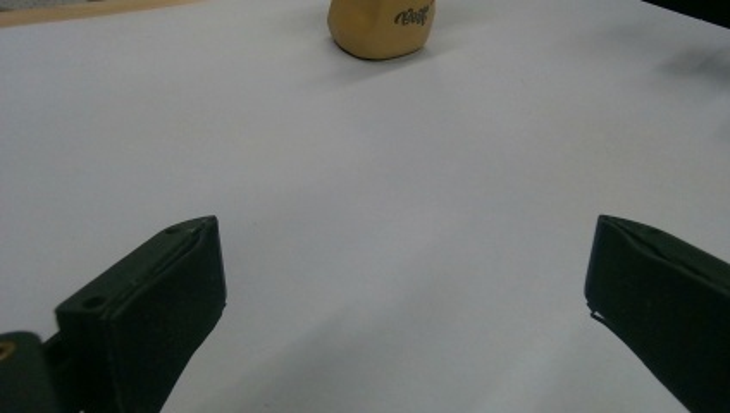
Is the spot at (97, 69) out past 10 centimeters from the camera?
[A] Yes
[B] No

[A]

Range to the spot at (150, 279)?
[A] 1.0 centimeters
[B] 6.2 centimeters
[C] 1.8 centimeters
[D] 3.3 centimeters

[B]

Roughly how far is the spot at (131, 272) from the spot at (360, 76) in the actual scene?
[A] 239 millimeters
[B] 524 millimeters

[A]

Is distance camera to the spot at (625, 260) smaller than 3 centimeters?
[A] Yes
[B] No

[B]

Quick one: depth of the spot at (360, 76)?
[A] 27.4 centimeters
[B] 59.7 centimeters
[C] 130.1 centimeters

[A]

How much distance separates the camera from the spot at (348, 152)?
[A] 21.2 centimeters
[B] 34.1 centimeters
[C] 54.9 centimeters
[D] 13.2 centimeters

[A]

